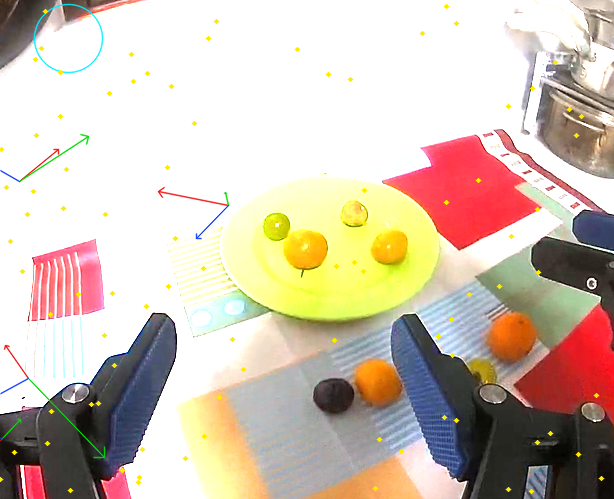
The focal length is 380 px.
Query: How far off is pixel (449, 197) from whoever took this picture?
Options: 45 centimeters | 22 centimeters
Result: 45 centimeters
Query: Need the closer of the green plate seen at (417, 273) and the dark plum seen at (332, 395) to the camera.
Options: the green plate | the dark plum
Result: the dark plum
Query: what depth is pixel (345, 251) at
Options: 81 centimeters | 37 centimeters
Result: 37 centimeters
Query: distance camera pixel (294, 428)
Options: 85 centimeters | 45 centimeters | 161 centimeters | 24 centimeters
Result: 24 centimeters
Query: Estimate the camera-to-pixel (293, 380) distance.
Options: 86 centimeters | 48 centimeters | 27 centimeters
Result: 27 centimeters
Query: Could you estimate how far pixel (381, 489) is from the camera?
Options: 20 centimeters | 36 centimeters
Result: 20 centimeters
